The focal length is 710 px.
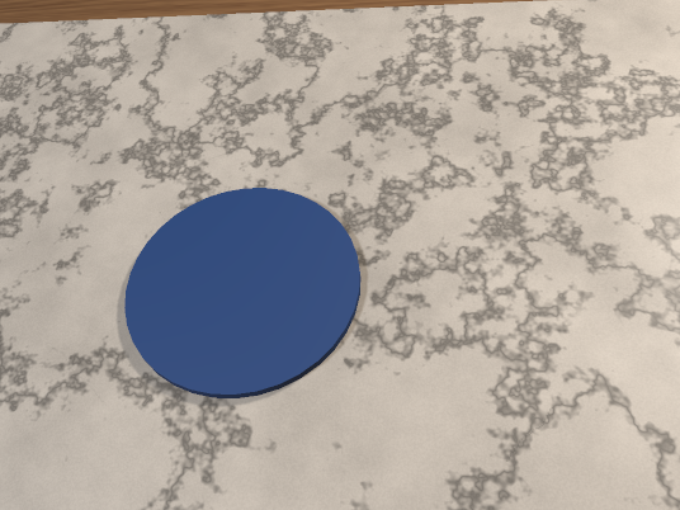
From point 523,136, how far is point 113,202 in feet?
0.64

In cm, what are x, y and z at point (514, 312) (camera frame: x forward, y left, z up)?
(28.5, -6.8, -2.3)

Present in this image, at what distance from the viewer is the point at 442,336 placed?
0.926 ft

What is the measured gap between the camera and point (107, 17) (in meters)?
1.48

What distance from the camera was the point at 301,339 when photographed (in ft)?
0.93

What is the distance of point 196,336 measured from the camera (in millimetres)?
288

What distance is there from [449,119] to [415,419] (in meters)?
0.15

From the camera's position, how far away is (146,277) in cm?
30.7

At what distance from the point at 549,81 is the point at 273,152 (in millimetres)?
137

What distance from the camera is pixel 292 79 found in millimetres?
372

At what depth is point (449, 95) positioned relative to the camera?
13.91 inches

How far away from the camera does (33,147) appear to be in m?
0.37

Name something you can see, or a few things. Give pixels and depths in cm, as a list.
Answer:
- coaster (242,293): 29.8 cm

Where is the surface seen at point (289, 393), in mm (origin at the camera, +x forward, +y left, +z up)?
(275, 20, -54)
